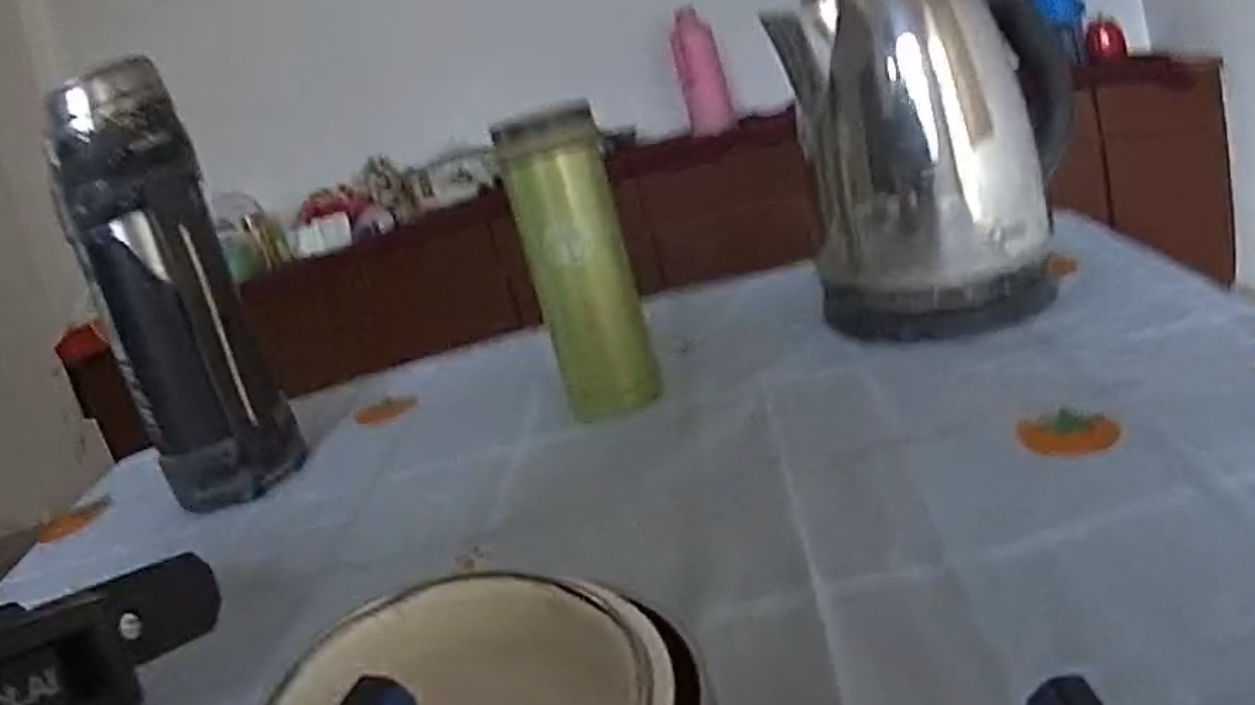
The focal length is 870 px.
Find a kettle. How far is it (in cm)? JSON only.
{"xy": [933, 85], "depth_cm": 46.8}
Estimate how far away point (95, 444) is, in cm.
272.9
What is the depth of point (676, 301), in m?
0.711
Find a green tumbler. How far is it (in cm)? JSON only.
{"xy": [547, 154], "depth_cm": 46.2}
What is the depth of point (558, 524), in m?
0.419
